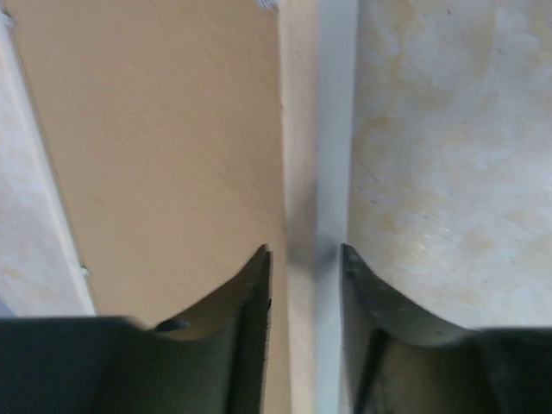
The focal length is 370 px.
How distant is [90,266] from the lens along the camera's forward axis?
40.9cm

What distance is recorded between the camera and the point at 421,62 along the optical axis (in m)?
0.175

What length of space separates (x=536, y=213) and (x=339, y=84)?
0.380 feet

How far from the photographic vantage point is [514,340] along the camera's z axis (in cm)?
3.2

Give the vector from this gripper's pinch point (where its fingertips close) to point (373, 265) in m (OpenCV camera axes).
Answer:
(0.049, 0.018, 0.085)

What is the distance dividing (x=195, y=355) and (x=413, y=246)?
0.190 meters

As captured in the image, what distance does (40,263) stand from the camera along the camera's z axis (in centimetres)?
50.5

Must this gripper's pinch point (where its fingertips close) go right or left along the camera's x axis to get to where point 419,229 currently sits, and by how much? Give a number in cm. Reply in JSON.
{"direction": "right", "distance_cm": 7.0}

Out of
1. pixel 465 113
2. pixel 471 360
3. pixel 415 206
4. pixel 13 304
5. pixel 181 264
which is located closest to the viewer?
pixel 471 360

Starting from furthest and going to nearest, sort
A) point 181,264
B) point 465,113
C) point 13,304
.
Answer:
point 13,304 → point 181,264 → point 465,113

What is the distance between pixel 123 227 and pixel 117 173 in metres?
0.052

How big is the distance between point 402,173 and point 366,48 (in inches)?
2.69

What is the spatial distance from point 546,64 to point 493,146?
40mm

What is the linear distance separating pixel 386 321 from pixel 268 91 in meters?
0.159

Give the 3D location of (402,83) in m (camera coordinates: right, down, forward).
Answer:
(0.064, -0.063, 0.183)

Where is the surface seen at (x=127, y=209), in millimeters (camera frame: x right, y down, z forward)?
(-126, 2, 328)

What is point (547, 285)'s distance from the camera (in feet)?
0.591

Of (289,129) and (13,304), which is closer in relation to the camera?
(289,129)

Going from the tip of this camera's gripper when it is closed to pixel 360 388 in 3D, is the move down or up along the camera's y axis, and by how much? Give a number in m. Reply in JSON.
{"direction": "down", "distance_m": 0.022}

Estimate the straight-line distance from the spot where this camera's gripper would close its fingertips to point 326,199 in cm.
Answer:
4.7

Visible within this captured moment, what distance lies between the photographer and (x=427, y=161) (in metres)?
0.191

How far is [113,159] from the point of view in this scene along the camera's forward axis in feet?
1.024

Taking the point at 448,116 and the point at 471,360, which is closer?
the point at 471,360

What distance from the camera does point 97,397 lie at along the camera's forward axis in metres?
0.032

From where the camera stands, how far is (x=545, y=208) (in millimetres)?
168

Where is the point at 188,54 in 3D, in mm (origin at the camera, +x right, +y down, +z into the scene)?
(-52, -91, 227)

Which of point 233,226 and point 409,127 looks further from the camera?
point 233,226
